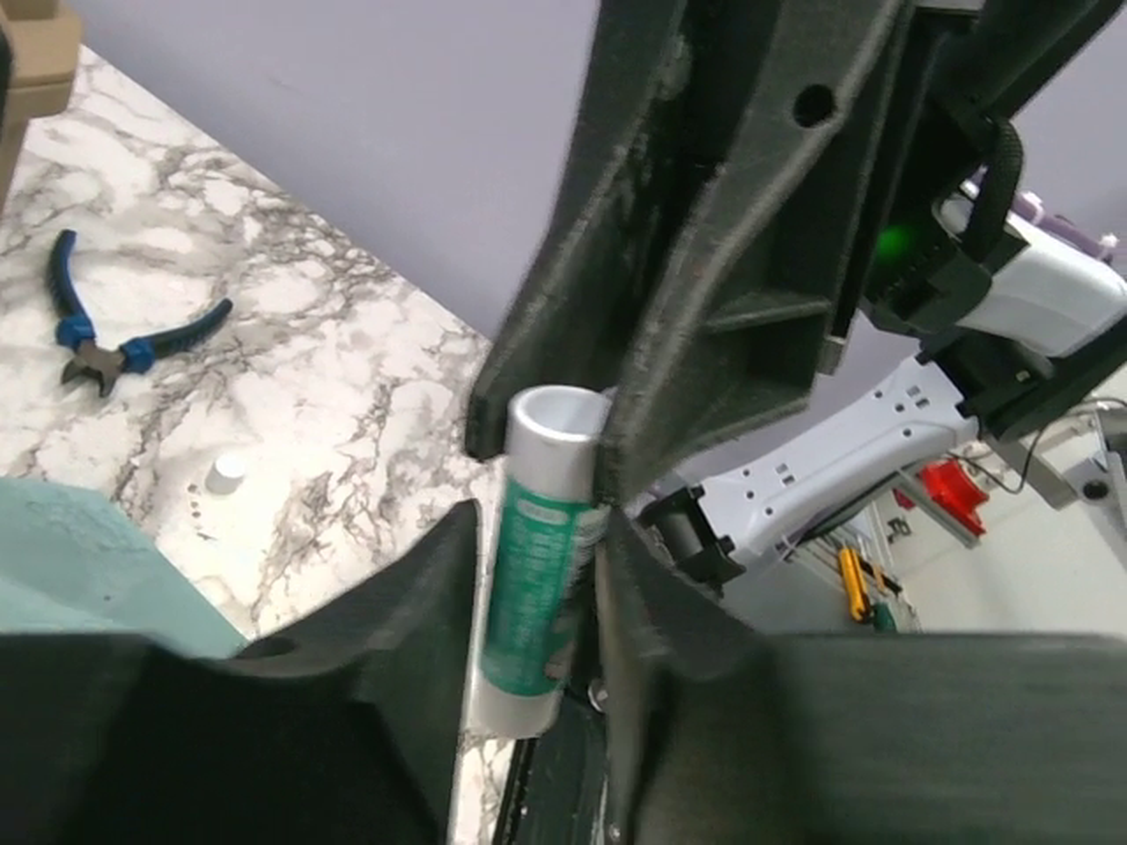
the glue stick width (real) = 0.016 m.
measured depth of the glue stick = 0.116 m.
